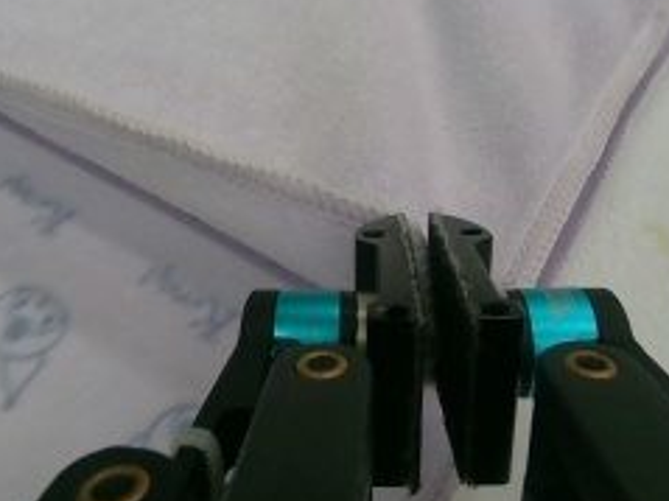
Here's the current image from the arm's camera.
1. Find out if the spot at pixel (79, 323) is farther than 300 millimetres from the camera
No
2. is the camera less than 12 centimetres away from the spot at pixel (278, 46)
No
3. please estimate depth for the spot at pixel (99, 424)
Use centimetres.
~12.9 centimetres
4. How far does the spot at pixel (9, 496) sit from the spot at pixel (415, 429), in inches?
~3.4 inches
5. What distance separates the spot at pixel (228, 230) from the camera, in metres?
~0.146 metres
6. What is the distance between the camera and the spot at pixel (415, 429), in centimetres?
~8.2 centimetres
